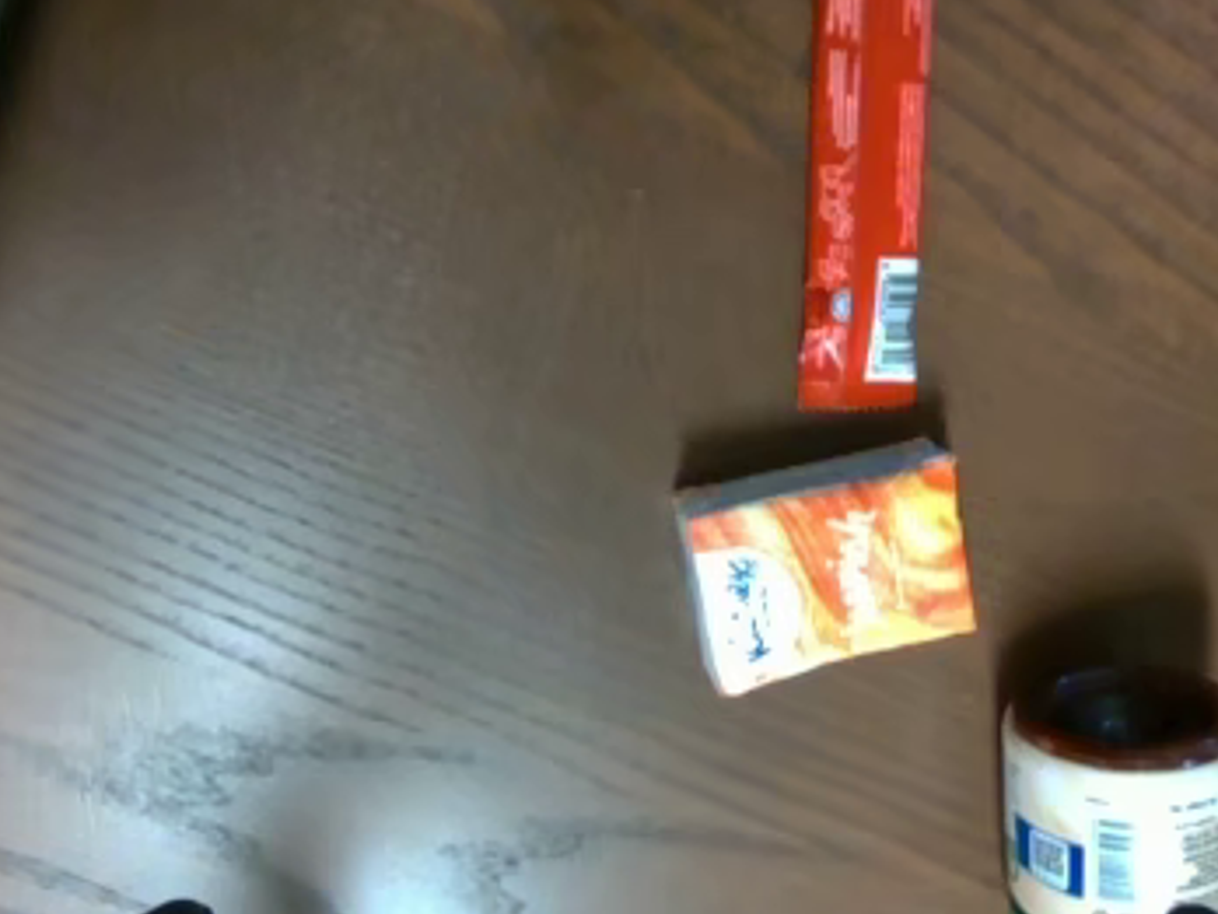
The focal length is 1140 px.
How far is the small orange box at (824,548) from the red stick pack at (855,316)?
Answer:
The distance is about 6.2 centimeters.
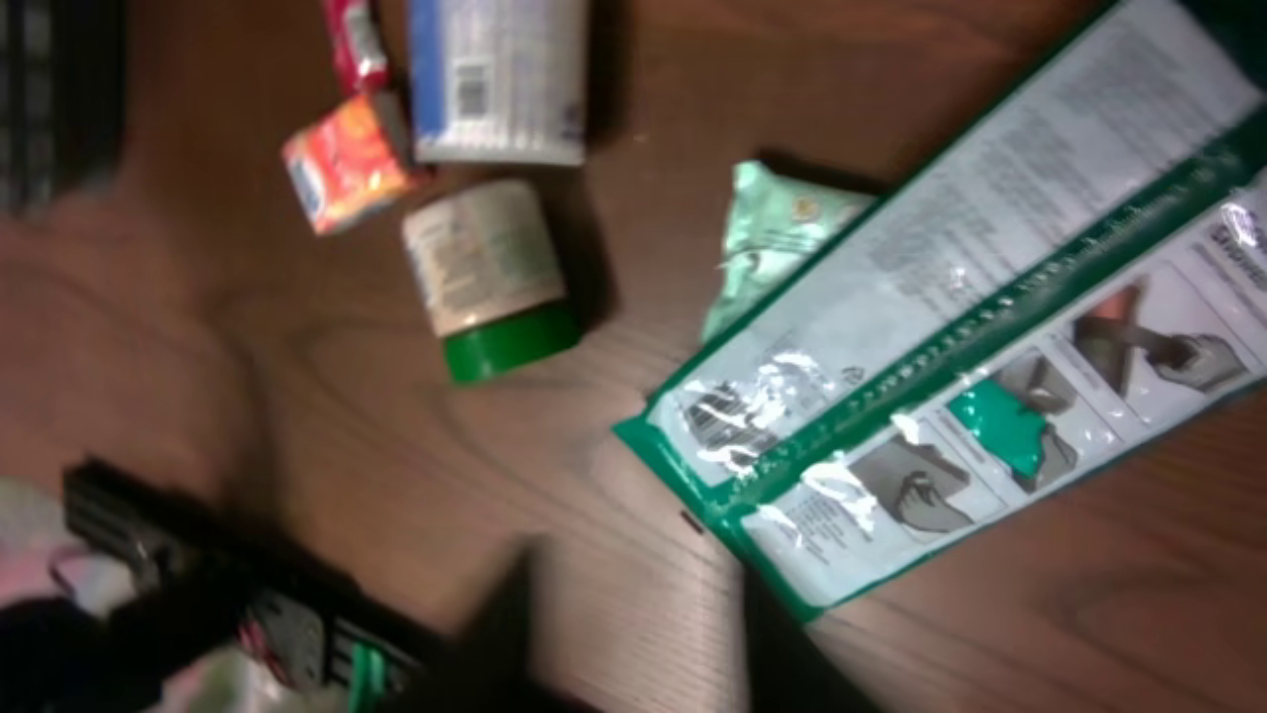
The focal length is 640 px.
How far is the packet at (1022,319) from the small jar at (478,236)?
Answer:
The distance is about 21.9 centimeters.
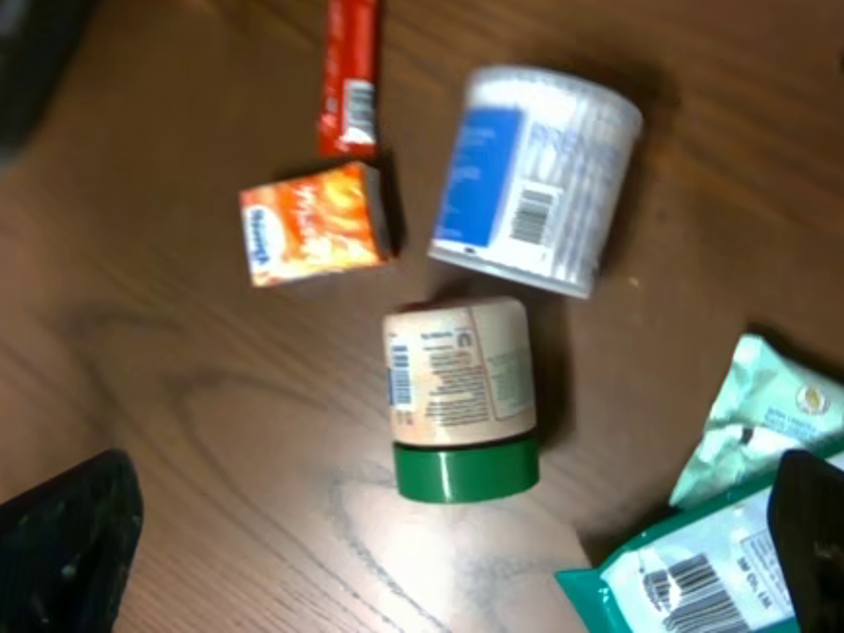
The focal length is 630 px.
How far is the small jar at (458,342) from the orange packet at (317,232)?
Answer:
The distance is about 10.6 centimeters.
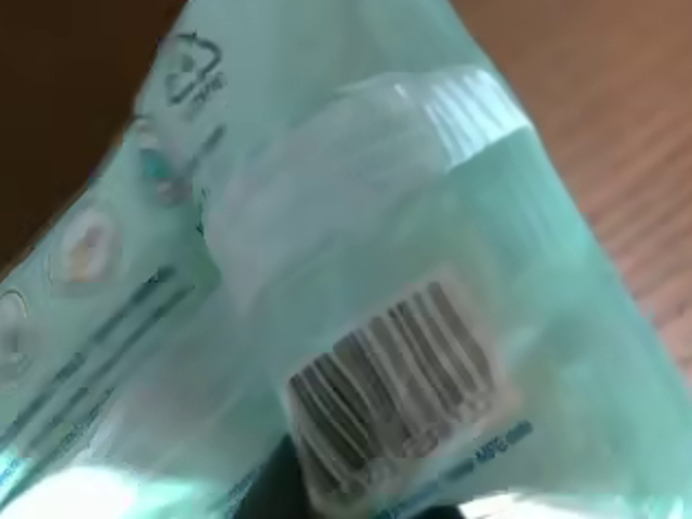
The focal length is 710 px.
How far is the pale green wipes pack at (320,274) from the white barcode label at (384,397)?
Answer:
The distance is about 1.5 centimeters.
